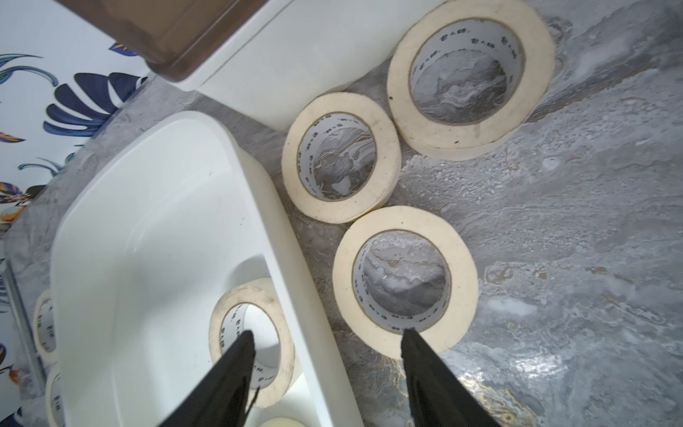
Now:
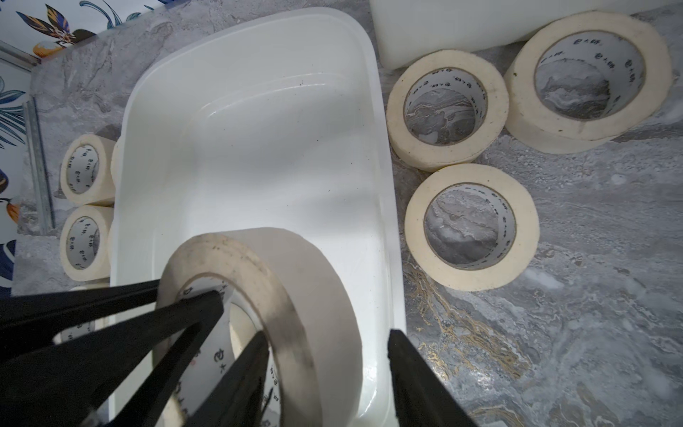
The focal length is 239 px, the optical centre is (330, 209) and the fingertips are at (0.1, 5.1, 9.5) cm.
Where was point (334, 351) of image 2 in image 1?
out of view
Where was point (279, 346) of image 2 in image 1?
out of view
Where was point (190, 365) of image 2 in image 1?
out of view
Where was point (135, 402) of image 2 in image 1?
out of view
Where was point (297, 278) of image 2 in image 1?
out of view
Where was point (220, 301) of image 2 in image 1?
out of view
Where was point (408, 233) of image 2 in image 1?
[341, 307]
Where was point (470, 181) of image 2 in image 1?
[384, 229]
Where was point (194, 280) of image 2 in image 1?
out of view
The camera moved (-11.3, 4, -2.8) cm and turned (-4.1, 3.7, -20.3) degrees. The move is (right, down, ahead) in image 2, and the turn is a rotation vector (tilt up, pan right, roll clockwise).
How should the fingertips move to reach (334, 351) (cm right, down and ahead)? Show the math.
In image 1: out of view, so can't triangulate
Depth ≈ 8.8 cm
Right of the camera ≈ 0.1 cm
Down from the camera ≈ 4.9 cm
Offset = (right, down, depth) − fingertips = (0.1, 4.9, 8.8) − (0.1, 5.1, 9.5) = (0.0, -0.2, -0.7) cm
Between the fingers? yes
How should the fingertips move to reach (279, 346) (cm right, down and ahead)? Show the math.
In image 1: out of view, so can't triangulate
Depth ≈ 8.4 cm
Right of the camera ≈ -1.8 cm
Down from the camera ≈ 4.5 cm
Offset = (right, down, depth) − fingertips = (-1.8, 4.5, 8.4) − (0.1, 5.1, 9.5) = (-1.9, -0.6, -1.1) cm
Between the fingers? maybe
